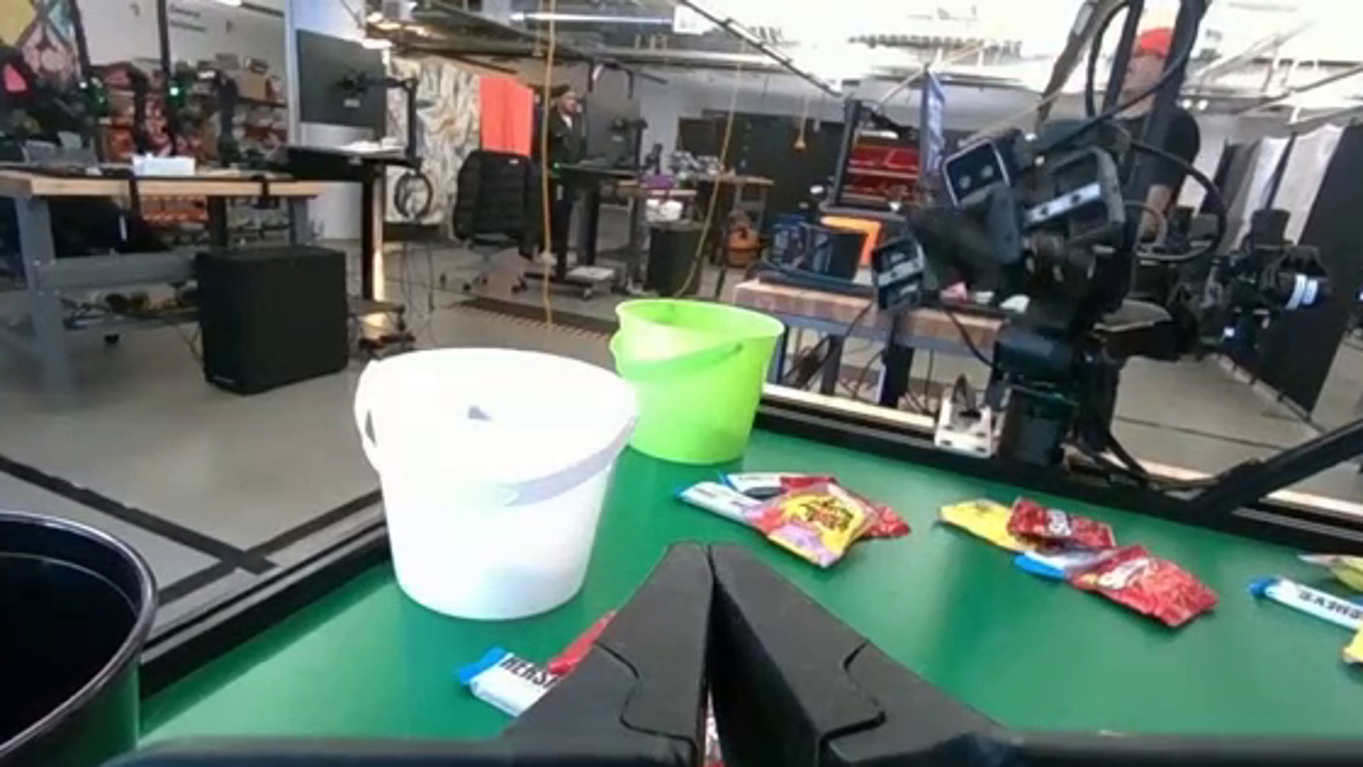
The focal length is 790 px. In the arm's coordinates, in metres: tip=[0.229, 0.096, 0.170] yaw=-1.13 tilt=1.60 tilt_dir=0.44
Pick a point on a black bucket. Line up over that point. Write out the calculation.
Black bucket: at (6, 597)
Going straight down, the gripper lands: below the picture
Gap right in the picture ≈ -0.205 m
Gap up in the picture ≈ 0.121 m
Picture right, in the arm's axes = (cos(yaw), sin(yaw)) = (cos(-1.13), sin(-1.13)) = (0.427, -0.904)
Picture up, in the arm's axes = (-sin(yaw), cos(yaw)) = (0.904, 0.427)
Move = gap right × picture right + gap up × picture up = -0.205 × (0.427, -0.904) + 0.121 × (0.904, 0.427) = (0.022, 0.237) m
Target = tip + move = (0.229, 0.096) + (0.022, 0.237) = (0.251, 0.333) m
Length of the move = √(0.022² + 0.237²) = 0.238 m
Already lined up (within 0.02 m)? 0.238 ≥ 0.02, so no
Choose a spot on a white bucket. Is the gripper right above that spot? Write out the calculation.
White bucket: at (497, 512)
Going straight down, the gripper lands: below the picture
Gap right in the picture ≈ -0.074 m
Gap up in the picture ≈ 0.261 m
Picture right, in the arm's axes = (cos(yaw), sin(yaw)) = (cos(-1.13), sin(-1.13)) = (0.427, -0.904)
Picture up, in the arm's axes = (-sin(yaw), cos(yaw)) = (0.904, 0.427)
Move = gap right × picture right + gap up × picture up = -0.074 × (0.427, -0.904) + 0.261 × (0.904, 0.427) = (0.204, 0.178) m
Target = tip + move = (0.229, 0.096) + (0.204, 0.178) = (0.433, 0.274) m
Length of the move = √(0.204² + 0.178²) = 0.271 m
Lined up (within 0.02 m)? 0.271 ≥ 0.02, so no
